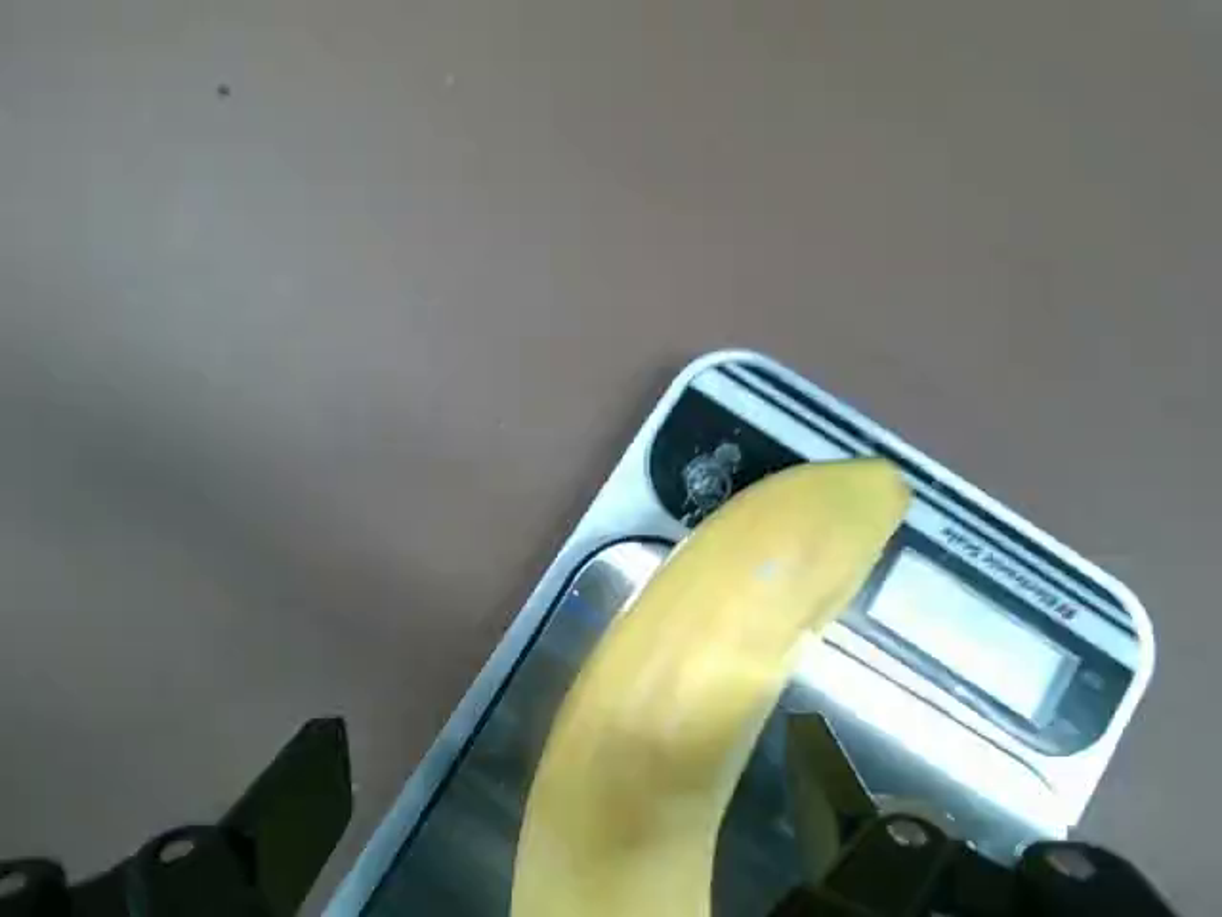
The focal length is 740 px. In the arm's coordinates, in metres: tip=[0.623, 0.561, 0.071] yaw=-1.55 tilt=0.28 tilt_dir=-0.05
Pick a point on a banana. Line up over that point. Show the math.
Banana: pixel (695, 707)
Going straight down, the gripper lands at: (572, 720)
Gap right in the picture ≈ 0.026 m
Gap up in the picture ≈ 0.003 m
Picture right, in the arm's axes = (cos(yaw), sin(yaw)) = (cos(-1.55), sin(-1.55)) = (0.021, -1.000)
Picture up, in the arm's axes = (-sin(yaw), cos(yaw)) = (1.000, 0.021)
Move = gap right * picture right + gap up * picture up = 0.026 * (0.021, -1.000) + 0.003 * (1.000, 0.021) = (0.004, -0.026) m
Goal = tip + move = (0.623, 0.561) + (0.004, -0.026) = (0.627, 0.535) m
Length of the move = sqrt(0.004^2 + (-0.026)^2) = 0.026 m
Lined up before moving (within 0.02 m)? 0.026 >= 0.02, so no
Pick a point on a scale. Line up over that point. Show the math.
Scale: pixel (957, 640)
Going straight down, the gripper lands at: (572, 720)
Gap right in the picture ≈ 0.098 m
Gap up in the picture ≈ 0.014 m
Picture right, in the arm's axes = (cos(yaw), sin(yaw)) = (cos(-1.55), sin(-1.55)) = (0.021, -1.000)
Picture up, in the arm's axes = (-sin(yaw), cos(yaw)) = (1.000, 0.021)
Move = gap right * picture right + gap up * picture up = 0.098 * (0.021, -1.000) + 0.014 * (1.000, 0.021) = (0.016, -0.098) m
Goal = tip + move = (0.623, 0.561) + (0.016, -0.098) = (0.639, 0.463) m
Length of the move = sqrt(0.016^2 + (-0.098)^2) = 0.099 m
Lined up before moving (within 0.02 m)? 0.099 >= 0.02, so no
